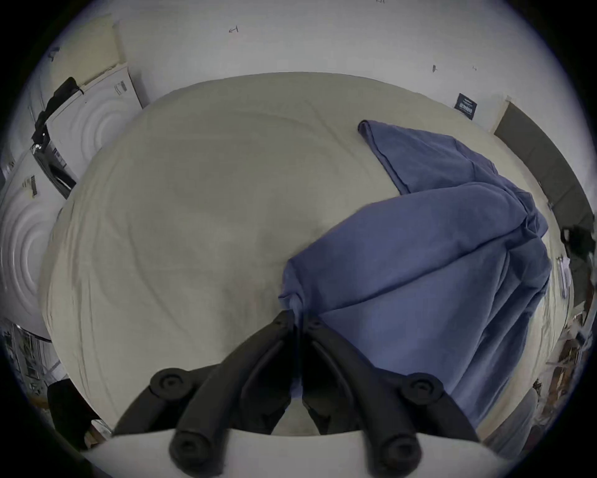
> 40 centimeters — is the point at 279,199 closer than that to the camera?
yes
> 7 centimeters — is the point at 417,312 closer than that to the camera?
no
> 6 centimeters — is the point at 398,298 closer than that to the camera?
no
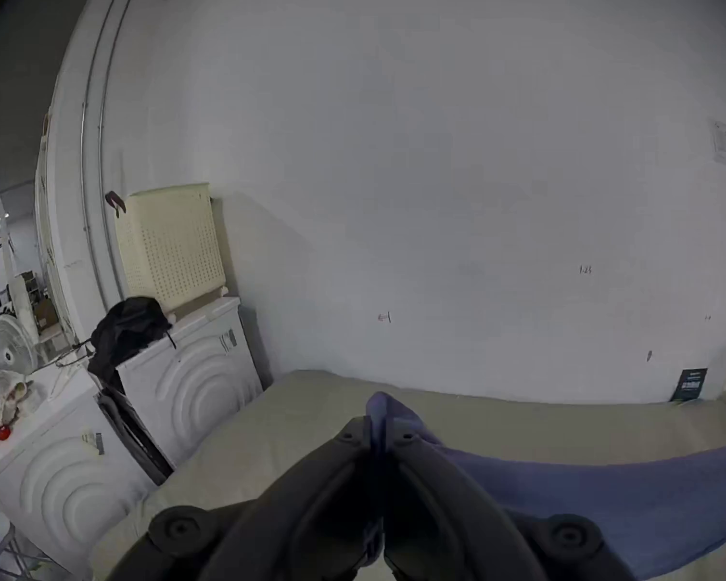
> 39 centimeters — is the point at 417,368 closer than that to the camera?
no
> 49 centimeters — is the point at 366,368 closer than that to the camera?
no
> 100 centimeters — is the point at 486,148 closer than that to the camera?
yes
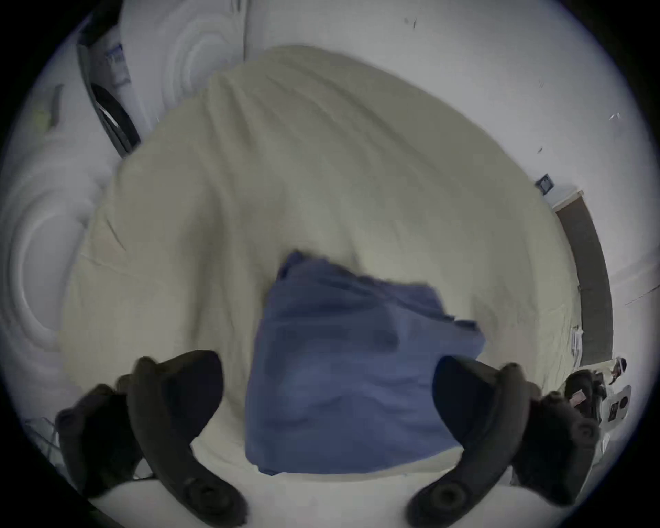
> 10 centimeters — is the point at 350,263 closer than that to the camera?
no
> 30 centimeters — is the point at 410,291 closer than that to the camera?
yes
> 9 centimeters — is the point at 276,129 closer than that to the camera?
no
